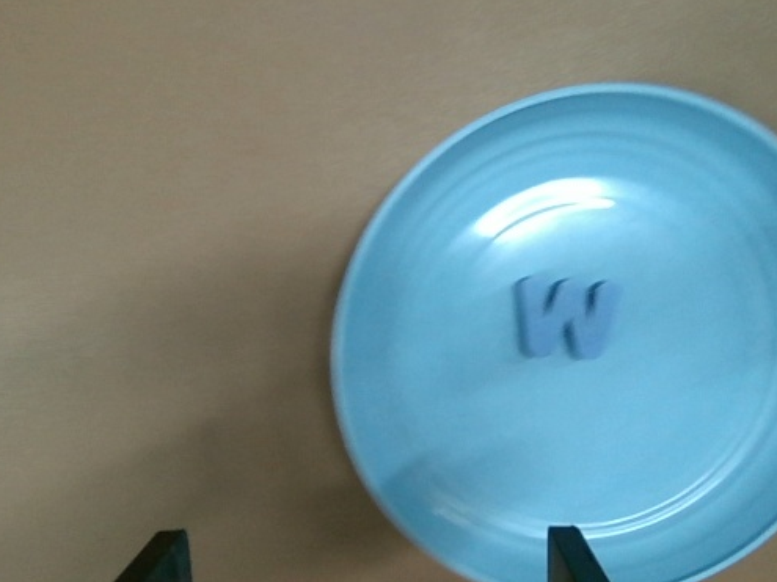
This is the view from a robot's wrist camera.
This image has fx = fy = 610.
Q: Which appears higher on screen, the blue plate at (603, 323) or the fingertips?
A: the blue plate at (603, 323)
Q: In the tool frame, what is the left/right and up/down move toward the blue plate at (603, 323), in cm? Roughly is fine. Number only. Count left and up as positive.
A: [-9, 5]
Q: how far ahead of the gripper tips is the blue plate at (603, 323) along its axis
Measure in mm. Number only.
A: 79
